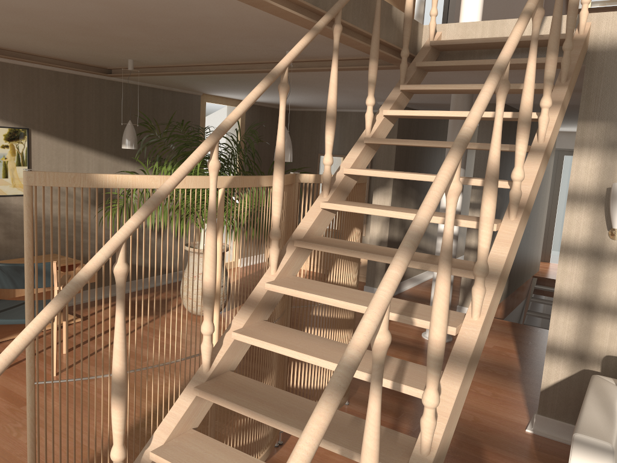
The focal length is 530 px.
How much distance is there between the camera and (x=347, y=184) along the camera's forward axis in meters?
2.88

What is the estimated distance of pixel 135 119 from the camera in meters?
6.02

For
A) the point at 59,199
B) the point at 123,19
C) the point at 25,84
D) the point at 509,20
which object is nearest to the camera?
the point at 59,199

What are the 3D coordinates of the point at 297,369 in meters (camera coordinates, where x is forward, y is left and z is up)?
(4.38, 0.09, -1.13)

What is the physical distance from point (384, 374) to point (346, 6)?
1.99m

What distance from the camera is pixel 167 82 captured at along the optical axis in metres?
5.79

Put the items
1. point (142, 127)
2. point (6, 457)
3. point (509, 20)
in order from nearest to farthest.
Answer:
point (6, 457), point (509, 20), point (142, 127)

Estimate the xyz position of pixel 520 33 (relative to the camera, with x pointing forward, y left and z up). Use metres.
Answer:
(1.88, -0.75, 0.70)

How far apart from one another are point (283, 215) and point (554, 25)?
5.14 ft

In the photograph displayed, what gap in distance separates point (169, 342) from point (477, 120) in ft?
12.7

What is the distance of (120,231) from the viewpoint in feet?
5.61

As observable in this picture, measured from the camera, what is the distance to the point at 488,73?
12.5ft

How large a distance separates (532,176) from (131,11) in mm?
2311

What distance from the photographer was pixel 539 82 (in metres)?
4.08

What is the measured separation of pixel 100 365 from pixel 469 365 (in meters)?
3.27

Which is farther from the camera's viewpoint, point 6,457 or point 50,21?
point 50,21

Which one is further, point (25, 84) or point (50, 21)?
point (25, 84)

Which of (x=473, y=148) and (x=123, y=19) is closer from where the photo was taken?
(x=473, y=148)

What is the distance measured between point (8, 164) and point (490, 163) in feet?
15.0

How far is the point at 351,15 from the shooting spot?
2940 millimetres

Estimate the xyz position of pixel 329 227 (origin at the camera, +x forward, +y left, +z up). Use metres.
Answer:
(3.17, -0.12, 0.02)

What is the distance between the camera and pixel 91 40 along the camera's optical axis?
400cm

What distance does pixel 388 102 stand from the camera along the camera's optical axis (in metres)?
3.24
